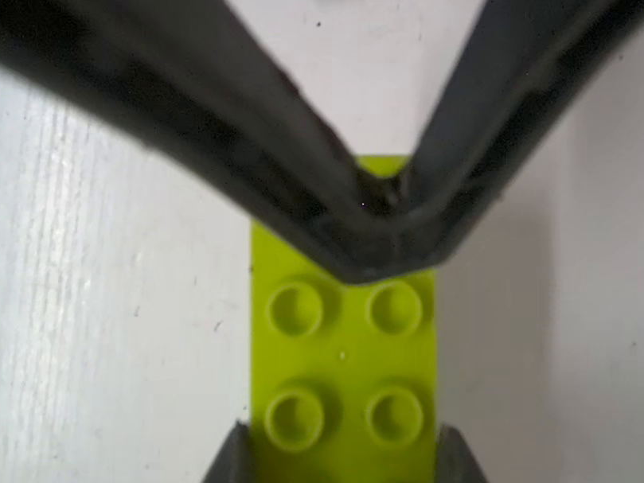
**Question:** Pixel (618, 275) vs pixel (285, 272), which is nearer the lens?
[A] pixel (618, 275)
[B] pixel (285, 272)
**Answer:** [B]

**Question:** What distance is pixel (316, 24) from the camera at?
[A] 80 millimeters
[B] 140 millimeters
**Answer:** [B]

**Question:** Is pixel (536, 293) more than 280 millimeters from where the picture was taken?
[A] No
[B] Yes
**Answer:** [A]

